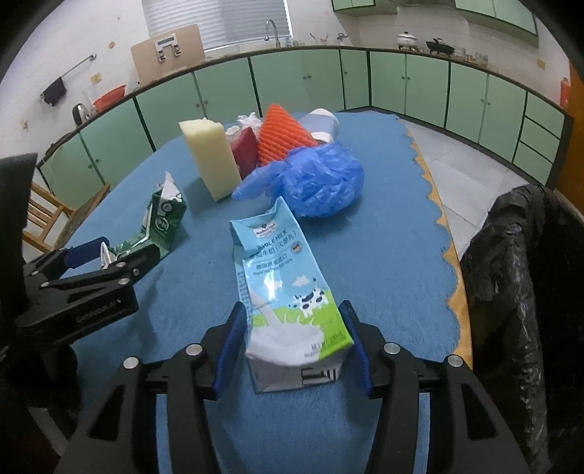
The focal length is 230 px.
distance from the point at [459, 248] to the light blue milk carton at pixel [281, 287] is roughly 0.925 m
Between the point at [315, 252] and the light blue milk carton at pixel [281, 287], the one that comes first in depth is the light blue milk carton at pixel [281, 287].
The depth at the point at [204, 245] is 0.183 m.
The point at [204, 245] and the point at [241, 432] sit about 0.147 m from each other.
